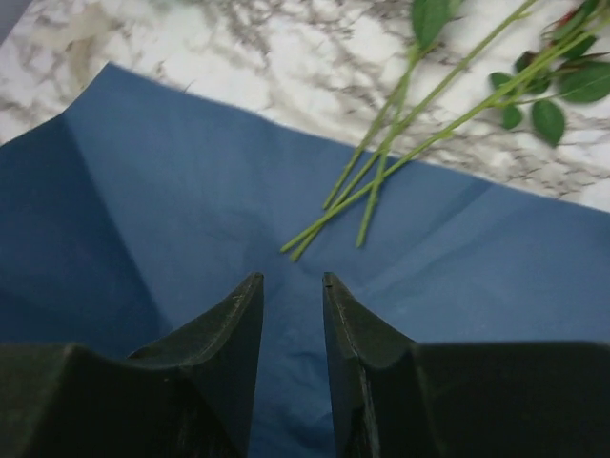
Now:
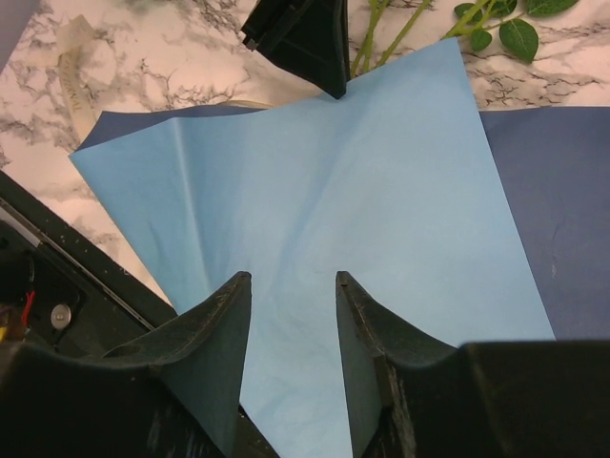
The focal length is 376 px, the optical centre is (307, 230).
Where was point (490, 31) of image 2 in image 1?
[522, 105]
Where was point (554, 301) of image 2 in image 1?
hidden
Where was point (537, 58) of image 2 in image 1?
[562, 143]
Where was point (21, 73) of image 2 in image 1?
[24, 51]
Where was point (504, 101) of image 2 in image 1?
[525, 180]
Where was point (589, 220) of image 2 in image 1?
[588, 312]
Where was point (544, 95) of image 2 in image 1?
[564, 181]
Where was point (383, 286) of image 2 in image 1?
hidden
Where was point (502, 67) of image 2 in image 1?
[528, 145]
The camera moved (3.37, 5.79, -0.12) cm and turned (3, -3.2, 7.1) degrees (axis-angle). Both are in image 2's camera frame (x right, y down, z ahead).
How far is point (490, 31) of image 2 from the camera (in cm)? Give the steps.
In image 1: (522, 105)
Lens distortion: small
Corrected for the turn = (522, 105) rotated by (-3, 3.2, -7.1) degrees = (530, 96)
Shift in y = 96 − 31 = 65 px
Pixels from centre = 96 − 230 = -134 px
Depth = (focal length × move down − pixels from centre × move ahead) ÷ shift = (376 × 5.79 − (-134) × (-0.12)) ÷ 65 = (2177.04 − 16.08) ÷ 65 = 2160.96 ÷ 65 = 33.2 cm
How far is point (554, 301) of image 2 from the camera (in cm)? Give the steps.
In image 1: hidden, so can't triangulate
Estimated depth ≈ 27.7 cm
